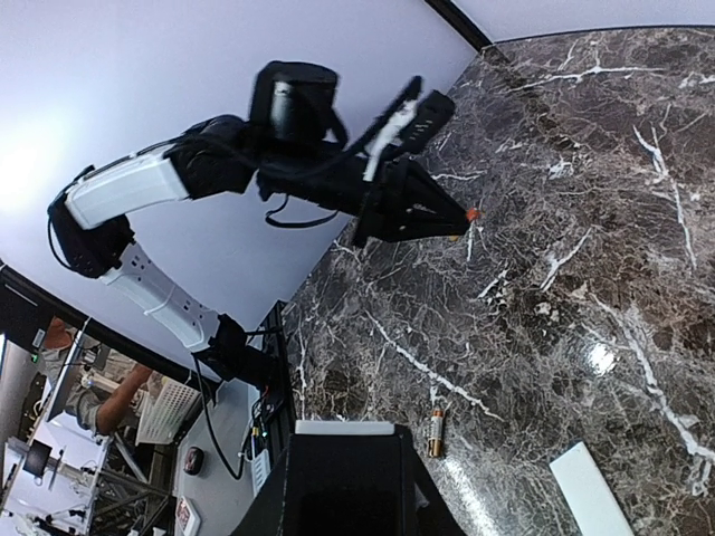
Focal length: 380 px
<question>How far apart, point to point, are the surface at (626, 169) and the surface at (449, 198)?</question>
<answer>17.5cm</answer>
<question>how far away is the surface at (273, 274) from the camera in this shot</question>
<answer>80.0cm</answer>
<question>What's the z-distance of the surface at (348, 65) from the camera?</question>
<answer>66.7cm</answer>
<question>Distance between the surface at (273, 274) and the surface at (570, 55) please</question>
<answer>68.0cm</answer>
<question>The surface at (449, 198) — depth?</question>
<answer>35.2cm</answer>
<question>Estimate depth: the surface at (626, 169).</question>
<answer>27.5cm</answer>
<question>For the surface at (463, 170) and the surface at (239, 375), which is farther from the camera?</question>
<answer>the surface at (239, 375)</answer>
